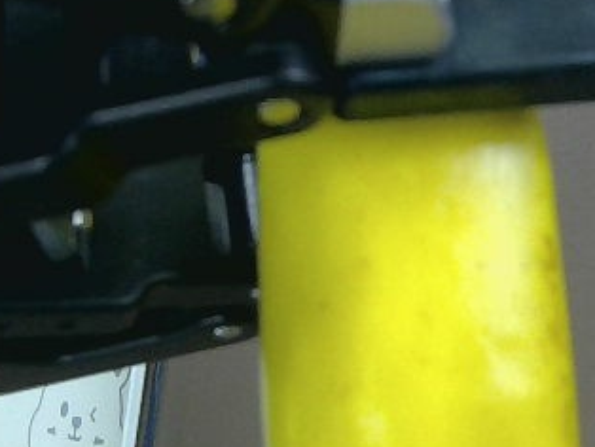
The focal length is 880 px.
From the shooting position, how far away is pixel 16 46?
0.09 meters

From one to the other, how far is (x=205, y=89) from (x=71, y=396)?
53.0 centimetres

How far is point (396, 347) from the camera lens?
0.10 meters

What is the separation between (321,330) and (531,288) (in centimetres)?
2.7

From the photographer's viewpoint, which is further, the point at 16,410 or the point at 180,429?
the point at 16,410

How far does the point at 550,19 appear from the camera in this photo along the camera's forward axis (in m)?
0.10

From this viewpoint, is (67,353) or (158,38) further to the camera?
(67,353)

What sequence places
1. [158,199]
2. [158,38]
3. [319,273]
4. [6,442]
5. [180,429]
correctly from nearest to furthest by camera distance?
[158,38] < [319,273] < [158,199] < [180,429] < [6,442]

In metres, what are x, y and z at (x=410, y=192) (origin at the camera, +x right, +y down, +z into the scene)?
(0.014, -0.004, 0.108)

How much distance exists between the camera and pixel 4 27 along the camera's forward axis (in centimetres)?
9.1

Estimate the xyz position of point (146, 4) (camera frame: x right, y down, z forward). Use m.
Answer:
(-0.014, -0.020, 0.082)

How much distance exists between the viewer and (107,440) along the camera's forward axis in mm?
550

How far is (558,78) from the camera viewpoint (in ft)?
0.33

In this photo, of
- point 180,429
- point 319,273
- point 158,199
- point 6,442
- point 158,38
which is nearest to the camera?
point 158,38

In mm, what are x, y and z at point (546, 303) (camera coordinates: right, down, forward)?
(31, 10, 108)

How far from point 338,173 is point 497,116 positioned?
0.02 m

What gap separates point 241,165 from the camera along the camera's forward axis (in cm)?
15.4

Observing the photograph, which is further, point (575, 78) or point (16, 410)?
point (16, 410)

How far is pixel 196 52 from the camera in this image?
9.2cm

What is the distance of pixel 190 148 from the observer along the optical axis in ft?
0.33

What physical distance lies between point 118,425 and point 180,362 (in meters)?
0.07

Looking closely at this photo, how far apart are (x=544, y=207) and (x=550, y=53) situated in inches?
0.91

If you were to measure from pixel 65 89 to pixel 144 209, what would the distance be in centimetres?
5.4
